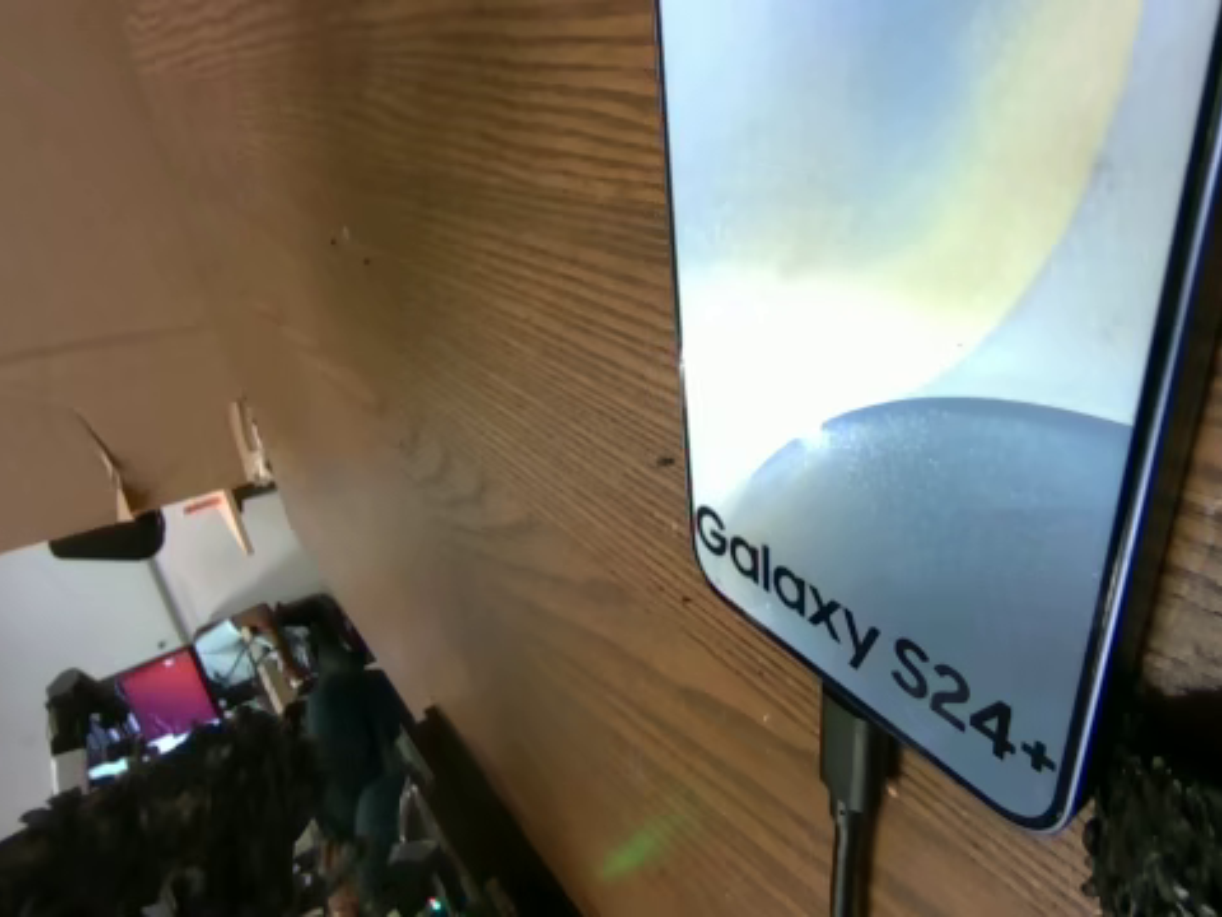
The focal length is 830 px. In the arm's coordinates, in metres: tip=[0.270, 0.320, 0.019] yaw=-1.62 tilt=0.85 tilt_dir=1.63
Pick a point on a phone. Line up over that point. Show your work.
Phone: pixel (966, 166)
Spot straight below the gripper: (885, 641)
Error right in the picture: about 0.003 m
Error up in the picture: about 0.062 m
Picture right, in the arm's axes = (cos(yaw), sin(yaw)) = (cos(-1.62), sin(-1.62)) = (-0.049, -0.999)
Picture up, in the arm's axes = (-sin(yaw), cos(yaw)) = (0.999, -0.049)
Move = error right * picture right + error up * picture up = 0.003 * (-0.049, -0.999) + 0.062 * (0.999, -0.049) = (0.062, -0.006) m
New position = tip + move = (0.270, 0.320) + (0.062, -0.006) = (0.332, 0.314) m
Distance to move = sqrt(0.062^2 + (-0.006)^2) = 0.062 m
Lined up already (within 0.02 m)? 0.062 >= 0.02, so no
